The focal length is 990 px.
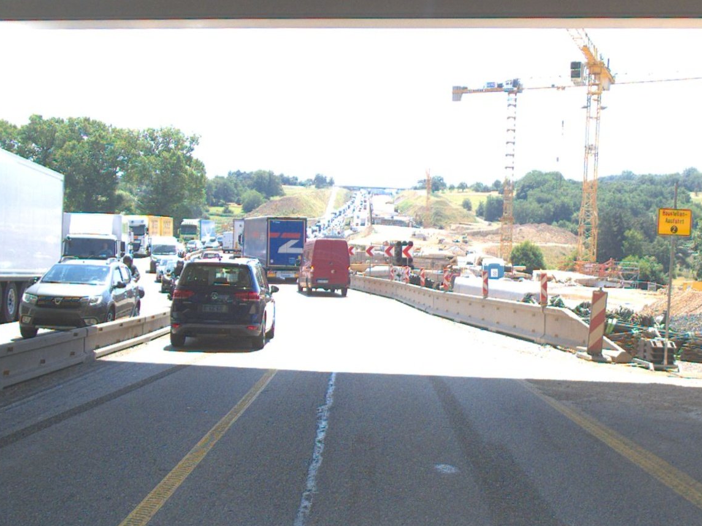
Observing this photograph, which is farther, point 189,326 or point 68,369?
point 189,326

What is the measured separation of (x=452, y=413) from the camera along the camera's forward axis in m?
10.8

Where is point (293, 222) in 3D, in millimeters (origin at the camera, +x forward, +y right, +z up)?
(63061, -3603, 2442)

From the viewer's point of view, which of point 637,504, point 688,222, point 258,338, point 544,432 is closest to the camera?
point 637,504

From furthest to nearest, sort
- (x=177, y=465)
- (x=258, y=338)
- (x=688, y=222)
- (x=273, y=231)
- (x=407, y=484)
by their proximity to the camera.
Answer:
(x=273, y=231), (x=258, y=338), (x=688, y=222), (x=177, y=465), (x=407, y=484)

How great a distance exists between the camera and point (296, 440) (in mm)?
9164

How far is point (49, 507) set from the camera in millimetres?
6374

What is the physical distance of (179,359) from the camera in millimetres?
16517

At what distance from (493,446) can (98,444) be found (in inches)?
136

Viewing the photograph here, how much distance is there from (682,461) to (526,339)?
14546mm

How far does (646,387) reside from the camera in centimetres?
1341

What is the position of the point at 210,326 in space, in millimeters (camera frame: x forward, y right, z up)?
(17735, -2487, -1084)

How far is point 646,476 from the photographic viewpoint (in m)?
7.51

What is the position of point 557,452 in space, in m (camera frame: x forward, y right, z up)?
(8.51, 1.80, -1.57)

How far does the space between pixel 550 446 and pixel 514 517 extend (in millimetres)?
2736

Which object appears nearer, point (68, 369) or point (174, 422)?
point (174, 422)

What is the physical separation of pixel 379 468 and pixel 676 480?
2.29 meters

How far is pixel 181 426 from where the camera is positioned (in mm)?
9836

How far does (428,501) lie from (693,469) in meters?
2.51

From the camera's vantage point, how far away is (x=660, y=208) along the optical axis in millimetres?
16722

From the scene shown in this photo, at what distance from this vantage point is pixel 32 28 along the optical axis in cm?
1886

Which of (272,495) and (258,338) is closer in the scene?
(272,495)

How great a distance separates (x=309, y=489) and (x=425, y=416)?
366 cm
